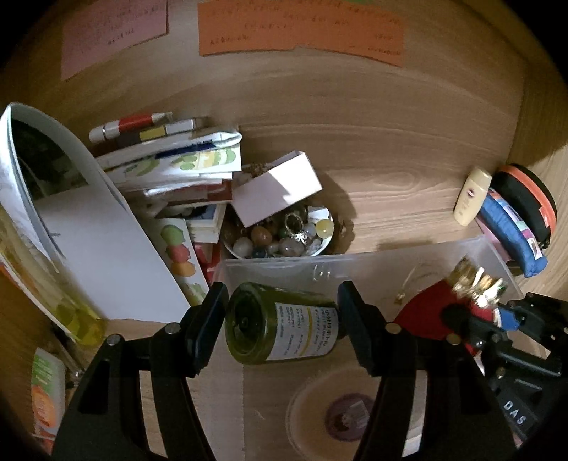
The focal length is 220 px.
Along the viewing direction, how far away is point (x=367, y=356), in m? Around 0.068 m.
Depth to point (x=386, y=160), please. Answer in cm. The camera is 24.1 cm from point (x=386, y=160).
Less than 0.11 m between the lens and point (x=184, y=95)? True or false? false
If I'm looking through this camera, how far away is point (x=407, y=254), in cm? 14.9 cm, roughly.
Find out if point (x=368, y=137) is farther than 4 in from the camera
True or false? true
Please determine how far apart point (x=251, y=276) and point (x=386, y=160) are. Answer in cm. Just about 21.1 cm.
